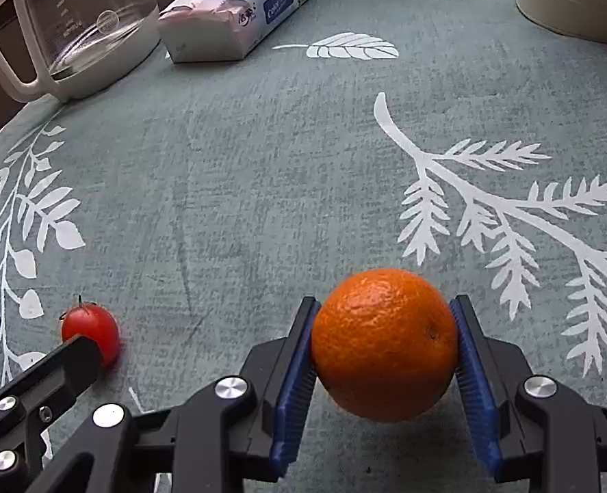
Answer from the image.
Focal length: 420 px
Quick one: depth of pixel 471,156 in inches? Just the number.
6.9

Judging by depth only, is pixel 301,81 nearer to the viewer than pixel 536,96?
Nope

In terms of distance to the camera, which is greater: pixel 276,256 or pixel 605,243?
pixel 276,256

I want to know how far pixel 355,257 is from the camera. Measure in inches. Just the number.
6.5

